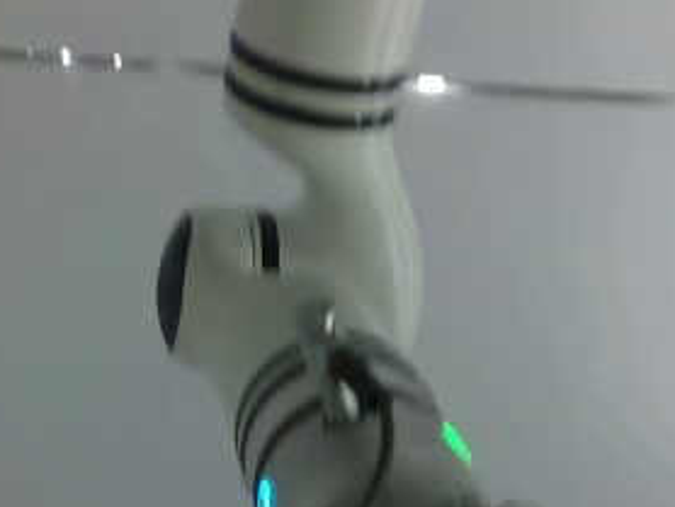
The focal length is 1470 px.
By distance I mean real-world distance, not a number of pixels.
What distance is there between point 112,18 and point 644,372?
15.37 inches

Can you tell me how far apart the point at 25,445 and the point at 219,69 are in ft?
0.737

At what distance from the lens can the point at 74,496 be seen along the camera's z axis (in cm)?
79.7

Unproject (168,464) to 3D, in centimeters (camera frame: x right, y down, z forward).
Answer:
(-9.4, 11.8, 81.0)

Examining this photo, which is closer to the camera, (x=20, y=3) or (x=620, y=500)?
(x=20, y=3)

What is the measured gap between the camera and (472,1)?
0.787 m

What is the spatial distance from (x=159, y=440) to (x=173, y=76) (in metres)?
0.200

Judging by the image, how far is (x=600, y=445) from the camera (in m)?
0.908

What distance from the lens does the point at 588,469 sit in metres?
0.912

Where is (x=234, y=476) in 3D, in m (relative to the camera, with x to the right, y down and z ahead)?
(-0.059, 0.127, 0.826)

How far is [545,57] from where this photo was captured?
31.98 inches

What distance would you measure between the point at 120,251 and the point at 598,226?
27.9 cm

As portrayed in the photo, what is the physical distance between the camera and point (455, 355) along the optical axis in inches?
33.58

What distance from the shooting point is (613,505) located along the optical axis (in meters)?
0.927

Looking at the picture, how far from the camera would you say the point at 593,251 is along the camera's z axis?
861 millimetres

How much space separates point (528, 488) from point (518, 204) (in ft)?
0.606

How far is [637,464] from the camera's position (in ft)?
3.028

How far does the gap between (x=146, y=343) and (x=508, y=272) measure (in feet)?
0.699

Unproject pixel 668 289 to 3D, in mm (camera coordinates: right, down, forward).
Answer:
(197, 22, 887)
